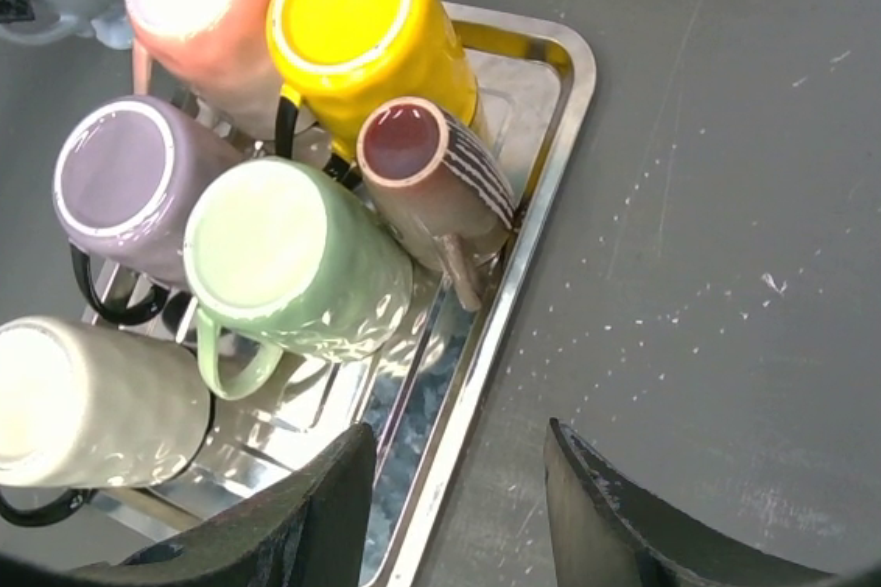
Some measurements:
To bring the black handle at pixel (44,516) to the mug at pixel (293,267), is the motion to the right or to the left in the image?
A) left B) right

B

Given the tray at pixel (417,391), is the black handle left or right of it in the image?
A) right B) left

B

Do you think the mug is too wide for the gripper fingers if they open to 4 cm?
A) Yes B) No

A

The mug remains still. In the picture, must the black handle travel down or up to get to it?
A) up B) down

A

